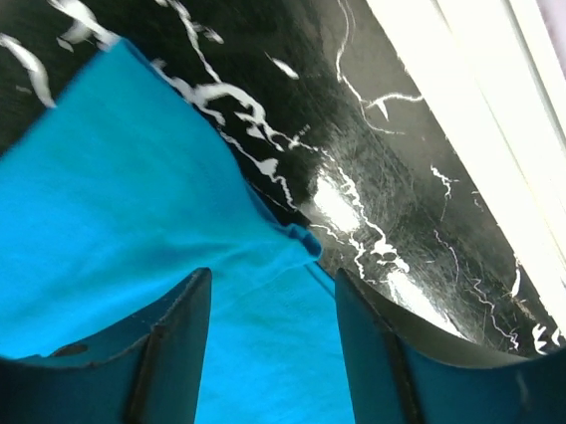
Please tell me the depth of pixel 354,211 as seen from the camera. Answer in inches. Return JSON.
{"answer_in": 7.1}

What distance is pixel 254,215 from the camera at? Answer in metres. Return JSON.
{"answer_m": 0.170}

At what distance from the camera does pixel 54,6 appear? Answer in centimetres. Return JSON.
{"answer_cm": 13.2}

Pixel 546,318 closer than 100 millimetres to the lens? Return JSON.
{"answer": false}

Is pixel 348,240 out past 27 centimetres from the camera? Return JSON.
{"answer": false}

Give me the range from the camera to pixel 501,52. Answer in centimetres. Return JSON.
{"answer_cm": 15.5}

